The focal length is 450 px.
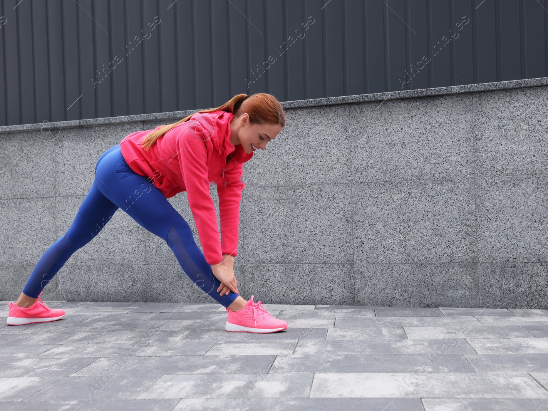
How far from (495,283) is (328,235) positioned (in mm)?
1531

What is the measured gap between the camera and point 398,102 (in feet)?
13.7

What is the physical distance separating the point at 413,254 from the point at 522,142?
137 cm

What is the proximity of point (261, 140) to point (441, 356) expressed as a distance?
160 centimetres

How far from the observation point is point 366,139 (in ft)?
13.9

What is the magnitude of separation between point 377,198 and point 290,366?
230 cm

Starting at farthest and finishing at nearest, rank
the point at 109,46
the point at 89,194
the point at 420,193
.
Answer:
the point at 109,46 > the point at 420,193 > the point at 89,194

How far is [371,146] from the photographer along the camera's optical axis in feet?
13.8

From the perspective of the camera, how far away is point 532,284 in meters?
3.88

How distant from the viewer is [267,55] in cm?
454

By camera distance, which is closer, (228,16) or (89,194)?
(89,194)

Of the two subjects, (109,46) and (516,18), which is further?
(109,46)

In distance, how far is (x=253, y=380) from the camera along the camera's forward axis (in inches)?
80.1

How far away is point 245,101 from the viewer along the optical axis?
2.86 meters

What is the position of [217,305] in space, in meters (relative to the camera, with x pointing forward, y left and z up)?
(4.38, 0.55, -0.97)

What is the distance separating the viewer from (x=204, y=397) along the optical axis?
6.04ft

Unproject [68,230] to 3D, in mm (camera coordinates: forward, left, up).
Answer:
(3357, 1529, -189)

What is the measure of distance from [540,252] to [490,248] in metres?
0.40

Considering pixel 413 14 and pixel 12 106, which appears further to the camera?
pixel 12 106

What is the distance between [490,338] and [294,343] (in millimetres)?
1232

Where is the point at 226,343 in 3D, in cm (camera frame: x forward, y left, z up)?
(280, 30, -86)

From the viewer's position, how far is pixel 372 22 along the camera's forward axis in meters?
4.35

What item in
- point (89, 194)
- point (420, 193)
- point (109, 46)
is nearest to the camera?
point (89, 194)
